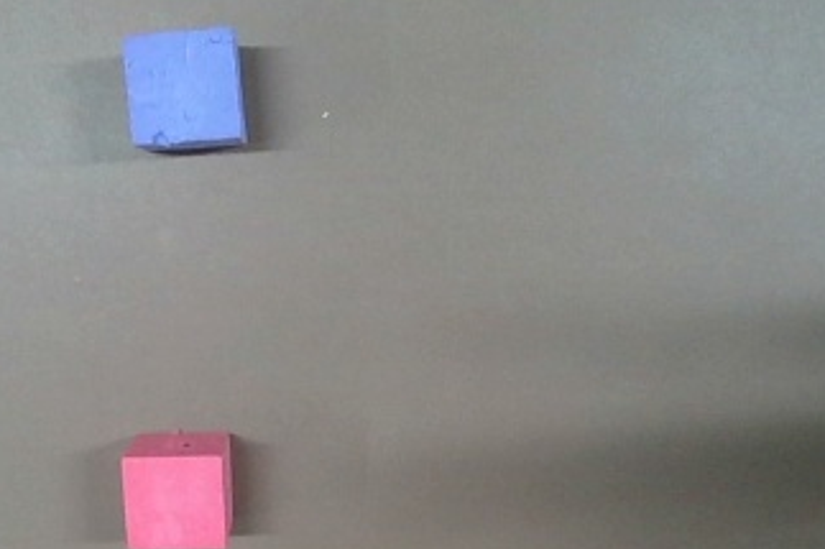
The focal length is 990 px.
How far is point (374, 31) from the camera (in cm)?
58.8
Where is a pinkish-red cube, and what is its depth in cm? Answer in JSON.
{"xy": [174, 491], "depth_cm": 58.7}
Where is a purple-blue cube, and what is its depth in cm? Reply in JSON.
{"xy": [185, 88], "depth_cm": 53.8}
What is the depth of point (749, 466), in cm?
64.1
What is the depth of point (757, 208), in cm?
60.7
